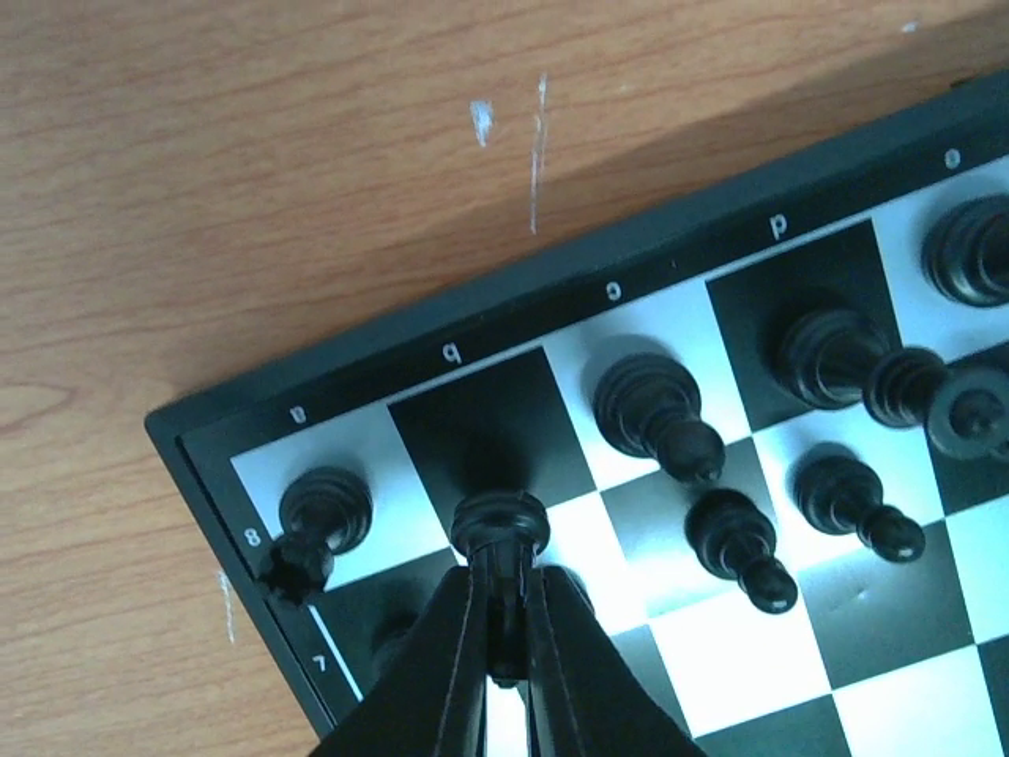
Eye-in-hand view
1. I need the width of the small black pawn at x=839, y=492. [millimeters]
About 12 mm
